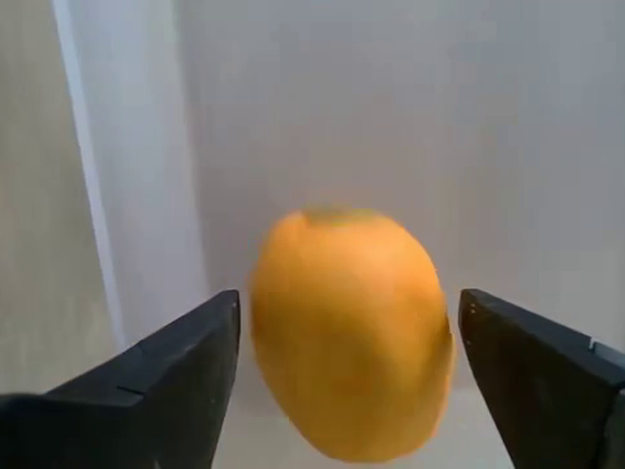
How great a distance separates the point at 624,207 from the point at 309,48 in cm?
13.4

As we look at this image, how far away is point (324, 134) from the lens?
0.468 ft

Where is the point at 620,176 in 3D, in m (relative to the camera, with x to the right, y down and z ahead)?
(0.118, -0.022, 0.158)

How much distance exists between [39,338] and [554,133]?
195 millimetres

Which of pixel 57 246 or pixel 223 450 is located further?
pixel 223 450

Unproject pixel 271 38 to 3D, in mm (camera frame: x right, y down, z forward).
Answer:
(-13, -63, 135)

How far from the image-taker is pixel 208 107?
136 millimetres

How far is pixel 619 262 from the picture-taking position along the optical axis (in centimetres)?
16.5

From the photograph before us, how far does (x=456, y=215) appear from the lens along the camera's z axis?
0.503 feet

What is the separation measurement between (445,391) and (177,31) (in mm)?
133

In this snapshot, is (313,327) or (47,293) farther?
(47,293)

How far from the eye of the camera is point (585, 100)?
15.2 centimetres

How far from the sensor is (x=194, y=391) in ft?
0.245

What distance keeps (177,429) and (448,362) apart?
0.072m

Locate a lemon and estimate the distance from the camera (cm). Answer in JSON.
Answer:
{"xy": [348, 331], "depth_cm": 10.0}

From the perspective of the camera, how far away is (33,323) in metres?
0.142

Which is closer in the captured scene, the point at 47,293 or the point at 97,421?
the point at 97,421

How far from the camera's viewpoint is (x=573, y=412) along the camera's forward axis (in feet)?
0.217
